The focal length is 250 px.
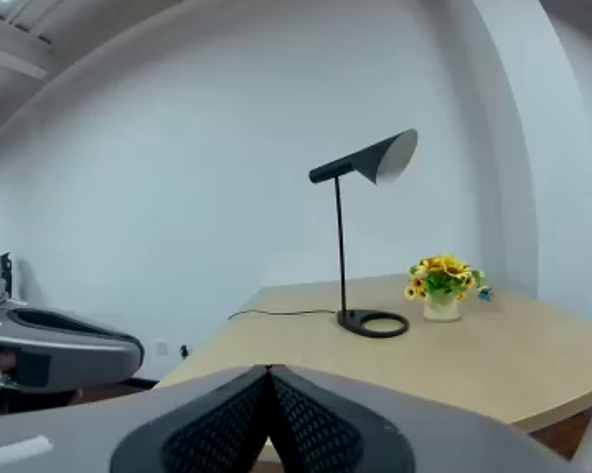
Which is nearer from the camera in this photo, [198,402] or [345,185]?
[198,402]

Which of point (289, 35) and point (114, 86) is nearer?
point (289, 35)

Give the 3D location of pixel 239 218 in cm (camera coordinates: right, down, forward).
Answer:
(-28.9, -9.6, 126.3)

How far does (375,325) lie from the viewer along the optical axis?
631mm

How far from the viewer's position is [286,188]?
1.226m

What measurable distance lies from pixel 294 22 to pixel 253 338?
158.0 centimetres

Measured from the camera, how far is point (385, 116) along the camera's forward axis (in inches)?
45.22

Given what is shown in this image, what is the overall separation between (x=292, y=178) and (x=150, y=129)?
0.938 m

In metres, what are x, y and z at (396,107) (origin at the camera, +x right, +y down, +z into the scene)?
(0.507, -0.636, 1.138)

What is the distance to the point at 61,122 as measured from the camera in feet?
4.576

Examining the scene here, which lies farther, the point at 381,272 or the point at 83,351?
the point at 381,272

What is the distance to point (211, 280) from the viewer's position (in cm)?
130.3

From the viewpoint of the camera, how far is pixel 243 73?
1.215 metres

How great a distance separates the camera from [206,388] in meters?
0.078

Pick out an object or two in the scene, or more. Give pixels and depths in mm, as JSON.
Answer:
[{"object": "lamp", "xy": [365, 163], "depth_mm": 555}]

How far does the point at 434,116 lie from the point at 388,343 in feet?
3.730

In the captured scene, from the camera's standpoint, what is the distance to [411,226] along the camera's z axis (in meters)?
1.162

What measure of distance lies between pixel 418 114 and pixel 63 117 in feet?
8.142
